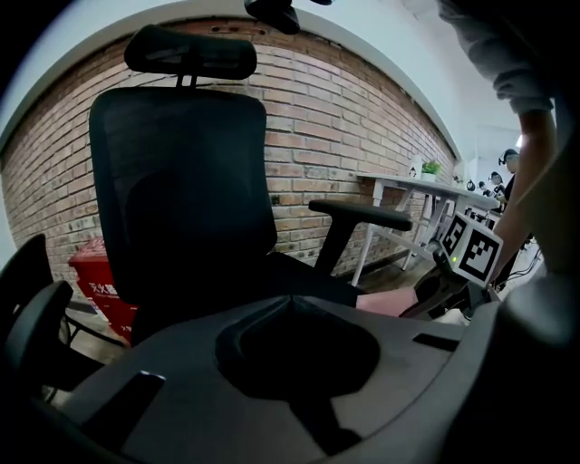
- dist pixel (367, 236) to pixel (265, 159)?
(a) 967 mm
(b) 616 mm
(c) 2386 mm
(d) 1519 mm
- b
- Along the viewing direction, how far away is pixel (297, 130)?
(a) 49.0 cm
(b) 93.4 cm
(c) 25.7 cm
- a
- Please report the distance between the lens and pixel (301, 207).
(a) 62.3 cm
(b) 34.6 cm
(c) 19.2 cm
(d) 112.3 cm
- a
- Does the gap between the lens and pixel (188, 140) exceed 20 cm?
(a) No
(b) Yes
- b
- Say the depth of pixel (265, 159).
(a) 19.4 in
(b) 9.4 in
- a
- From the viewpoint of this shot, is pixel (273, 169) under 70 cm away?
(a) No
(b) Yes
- b
